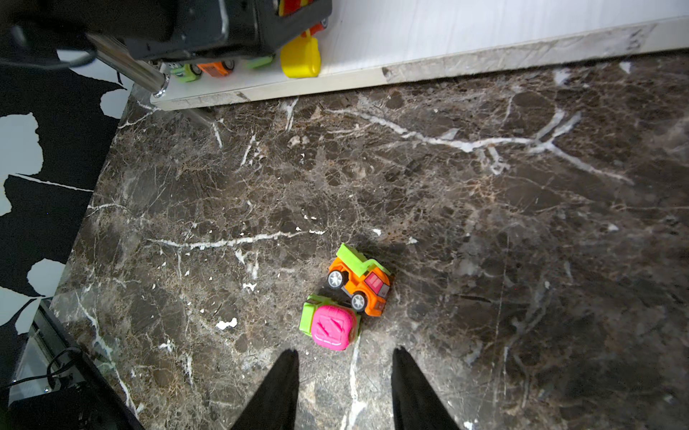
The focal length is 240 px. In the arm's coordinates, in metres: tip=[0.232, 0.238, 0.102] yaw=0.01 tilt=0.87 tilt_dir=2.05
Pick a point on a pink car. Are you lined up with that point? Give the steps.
Pink car: pixel (332, 327)
Where the gripper would land if lowered vertically: (402, 331)
Gap right in the image: about -0.039 m
Gap up in the image: about 0.003 m
Image right, in the arm's axes = (cos(yaw), sin(yaw)) = (cos(0.01), sin(0.01)) = (1.000, 0.010)
Image up, in the arm's axes = (-sin(yaw), cos(yaw)) = (-0.010, 1.000)
Move = gap right * image right + gap up * image up = -0.039 * (1.000, 0.010) + 0.003 * (-0.010, 1.000) = (-0.039, 0.003) m
Goal = tip + move = (0.232, 0.238) + (-0.039, 0.003) = (0.193, 0.241) m
Length of the move = sqrt((-0.039)^2 + 0.003^2) = 0.039 m
Lined up (within 0.02 m)? 0.039 >= 0.02, so no
